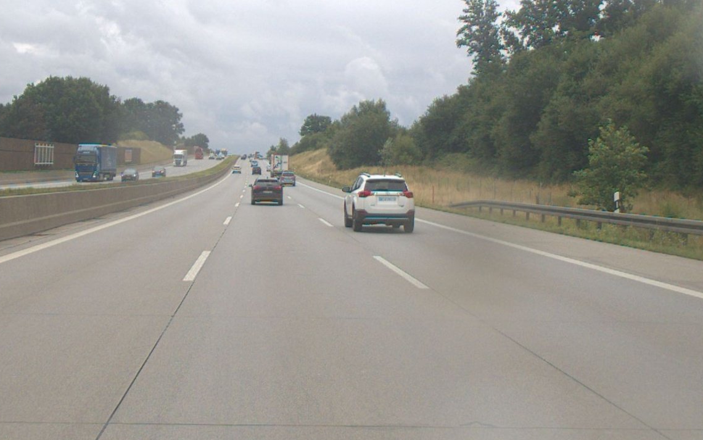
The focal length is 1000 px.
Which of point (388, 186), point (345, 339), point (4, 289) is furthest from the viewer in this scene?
point (388, 186)

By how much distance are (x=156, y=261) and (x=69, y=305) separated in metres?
5.98

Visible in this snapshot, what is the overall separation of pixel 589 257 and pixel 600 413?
1434 centimetres

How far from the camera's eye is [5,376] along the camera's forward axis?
7.56 metres

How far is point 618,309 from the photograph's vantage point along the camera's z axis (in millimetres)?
12443

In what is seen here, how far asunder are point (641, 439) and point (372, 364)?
2.71m

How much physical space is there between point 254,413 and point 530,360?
321 cm

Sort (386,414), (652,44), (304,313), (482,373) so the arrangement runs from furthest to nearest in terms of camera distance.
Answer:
(652,44), (304,313), (482,373), (386,414)

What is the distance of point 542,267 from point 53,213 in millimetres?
15951

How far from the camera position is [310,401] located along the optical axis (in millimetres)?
6978

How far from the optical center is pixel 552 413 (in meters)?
6.81

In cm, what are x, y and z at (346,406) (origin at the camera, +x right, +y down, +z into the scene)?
(-4, 122, 690)

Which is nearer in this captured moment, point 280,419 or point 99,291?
point 280,419

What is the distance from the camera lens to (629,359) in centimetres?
897

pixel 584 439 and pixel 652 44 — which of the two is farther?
pixel 652 44

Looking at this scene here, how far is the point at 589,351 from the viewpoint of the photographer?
936 cm

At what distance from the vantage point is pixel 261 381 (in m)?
7.62

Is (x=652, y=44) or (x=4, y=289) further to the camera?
(x=652, y=44)

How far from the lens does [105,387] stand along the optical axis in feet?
23.8

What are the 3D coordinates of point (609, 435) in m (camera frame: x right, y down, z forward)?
(1.56, 1.24, 6.23)

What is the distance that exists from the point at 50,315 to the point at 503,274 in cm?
850

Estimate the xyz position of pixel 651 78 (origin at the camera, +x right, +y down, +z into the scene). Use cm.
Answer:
(1932, -877, 6540)

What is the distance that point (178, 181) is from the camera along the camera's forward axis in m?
76.1
